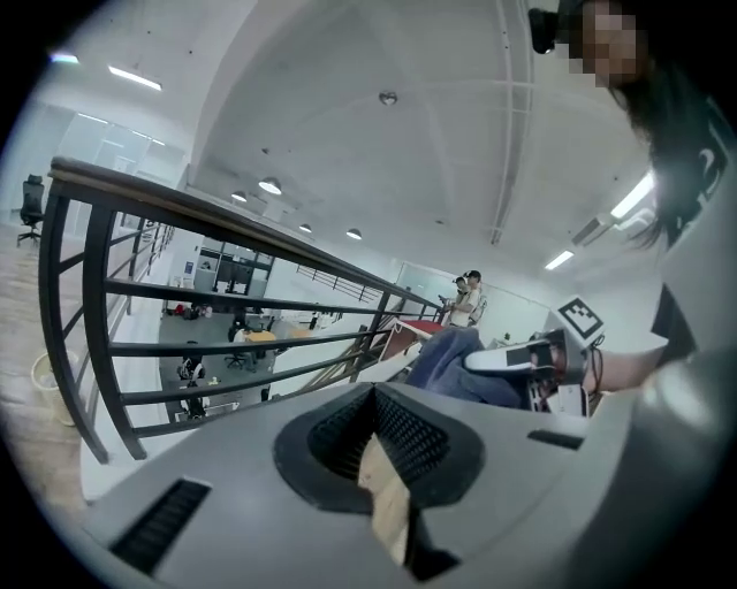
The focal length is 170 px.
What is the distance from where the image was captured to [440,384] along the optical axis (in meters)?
0.176

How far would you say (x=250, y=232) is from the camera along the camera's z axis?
0.438 m

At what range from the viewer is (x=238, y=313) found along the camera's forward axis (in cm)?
593.3

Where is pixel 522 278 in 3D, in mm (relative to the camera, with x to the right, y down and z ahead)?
(4746, -569, 4481)

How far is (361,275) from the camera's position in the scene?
97.2cm

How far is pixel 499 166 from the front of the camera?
229.2 cm

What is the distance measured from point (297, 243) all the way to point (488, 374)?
64.4 cm

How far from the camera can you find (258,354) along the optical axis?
518.1 cm

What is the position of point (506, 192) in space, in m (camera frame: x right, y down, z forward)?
(2.668, -2.078, 2.643)

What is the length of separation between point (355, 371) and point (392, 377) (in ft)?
2.428

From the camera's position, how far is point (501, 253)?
16.076 feet

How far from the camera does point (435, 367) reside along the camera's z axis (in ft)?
0.617

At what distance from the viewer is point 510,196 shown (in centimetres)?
263.8

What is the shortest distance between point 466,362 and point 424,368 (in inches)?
2.00

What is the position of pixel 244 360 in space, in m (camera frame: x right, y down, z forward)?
(-3.958, 1.994, 4.554)
